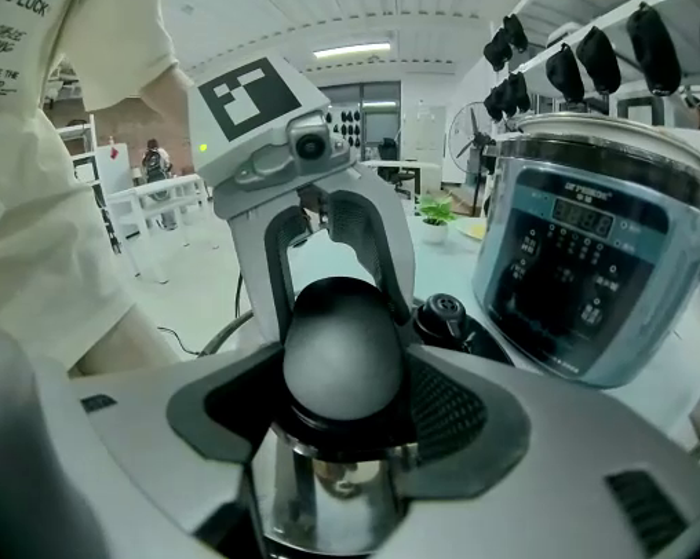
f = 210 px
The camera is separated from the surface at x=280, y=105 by 10 centimetres.
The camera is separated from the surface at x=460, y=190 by 347 centimetres.
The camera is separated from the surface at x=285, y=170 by 12 centimetres.
